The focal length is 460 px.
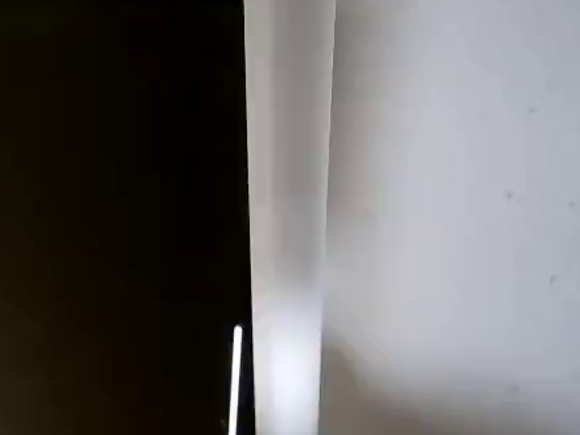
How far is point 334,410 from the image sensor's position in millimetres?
137

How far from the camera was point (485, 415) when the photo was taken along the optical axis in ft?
0.386

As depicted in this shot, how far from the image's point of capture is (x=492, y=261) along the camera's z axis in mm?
109

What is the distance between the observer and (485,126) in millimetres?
104

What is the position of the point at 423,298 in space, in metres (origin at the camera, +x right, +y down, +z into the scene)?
(0.032, 0.020, 0.117)

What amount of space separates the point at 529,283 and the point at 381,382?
4.5 cm

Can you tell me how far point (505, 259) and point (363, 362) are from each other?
0.045 metres

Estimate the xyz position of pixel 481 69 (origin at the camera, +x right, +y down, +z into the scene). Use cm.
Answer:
(3.7, -2.8, 10.2)

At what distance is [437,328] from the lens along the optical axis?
117mm

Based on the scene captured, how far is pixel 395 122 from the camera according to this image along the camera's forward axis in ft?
0.363

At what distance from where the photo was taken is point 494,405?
116 millimetres

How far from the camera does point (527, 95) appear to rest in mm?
100

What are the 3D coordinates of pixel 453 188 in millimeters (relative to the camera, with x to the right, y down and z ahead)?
(35, -6, 109)

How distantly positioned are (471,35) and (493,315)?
5.9 cm

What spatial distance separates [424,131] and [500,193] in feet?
0.066

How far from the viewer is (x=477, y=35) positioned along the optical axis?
3.99 inches
